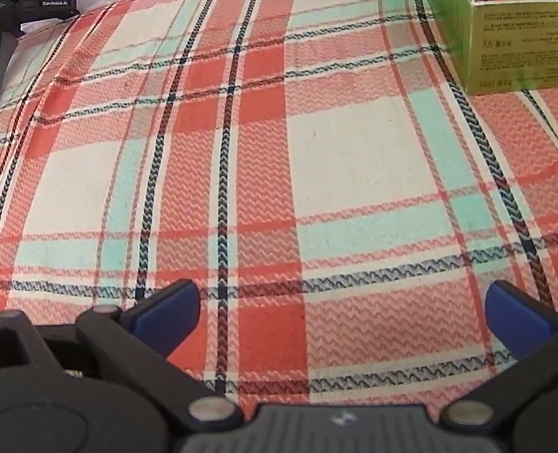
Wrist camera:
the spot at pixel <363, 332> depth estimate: 19 cm
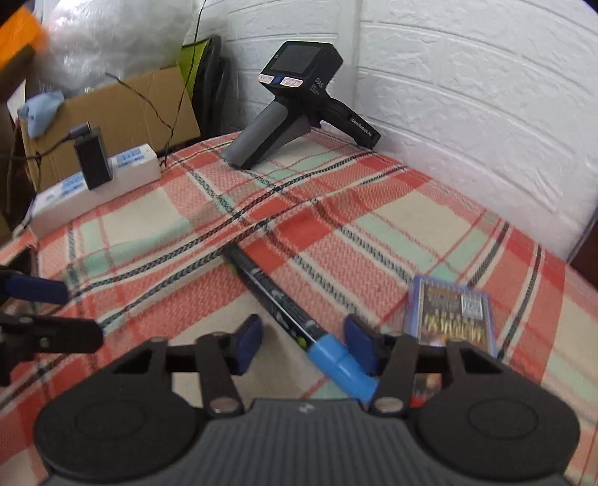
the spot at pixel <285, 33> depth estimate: 38 cm
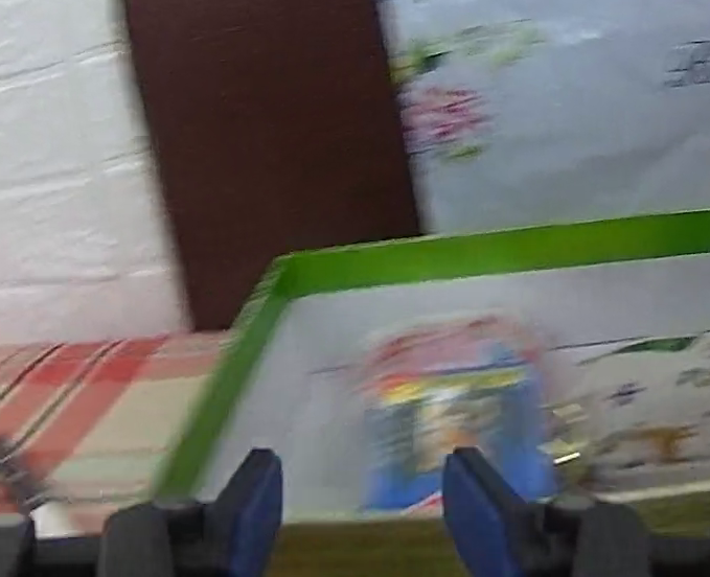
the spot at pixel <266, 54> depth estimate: 44 cm
